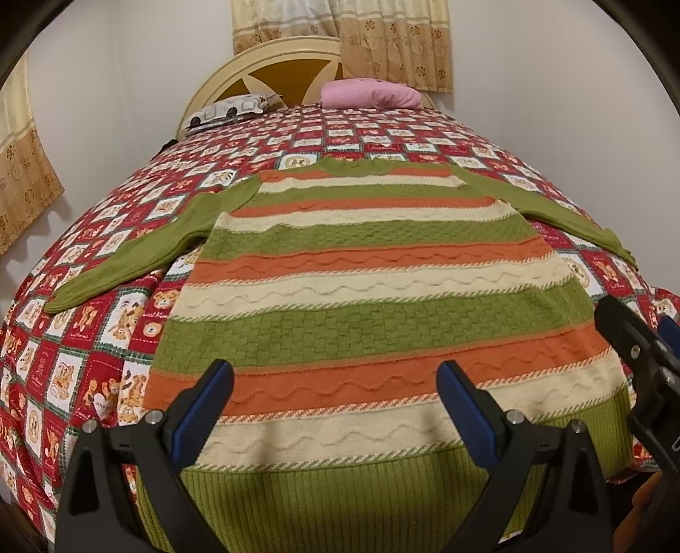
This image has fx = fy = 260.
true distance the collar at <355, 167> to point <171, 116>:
187.0 cm
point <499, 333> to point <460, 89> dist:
194.9 cm
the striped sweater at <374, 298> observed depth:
19.3 cm
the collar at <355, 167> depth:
41.0 cm
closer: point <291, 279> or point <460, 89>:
point <291, 279>
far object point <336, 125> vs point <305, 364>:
point <336, 125>
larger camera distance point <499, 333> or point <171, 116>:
point <171, 116>
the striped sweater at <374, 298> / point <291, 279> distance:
7.0 cm
